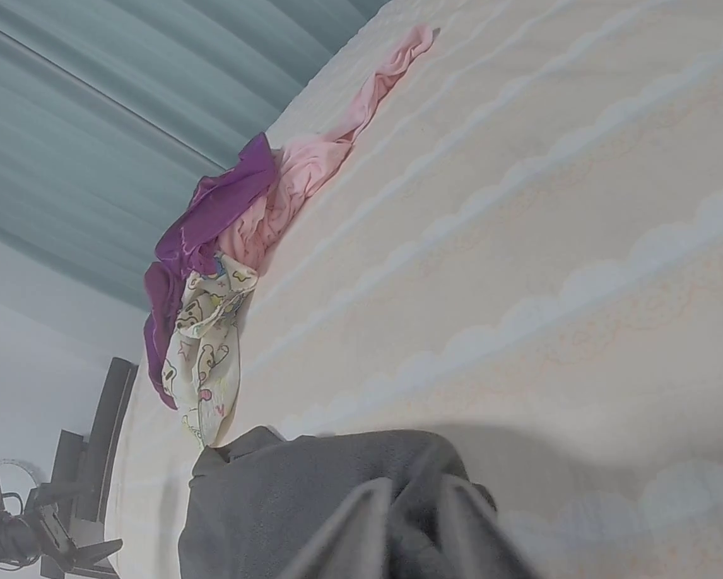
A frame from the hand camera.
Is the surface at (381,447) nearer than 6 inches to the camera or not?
yes

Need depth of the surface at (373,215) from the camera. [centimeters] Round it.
about 25 centimeters

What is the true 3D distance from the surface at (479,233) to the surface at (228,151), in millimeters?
about 1722 millimeters

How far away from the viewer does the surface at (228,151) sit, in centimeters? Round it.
about 156 centimeters

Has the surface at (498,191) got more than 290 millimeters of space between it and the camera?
no

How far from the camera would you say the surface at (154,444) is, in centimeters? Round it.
about 53 centimeters

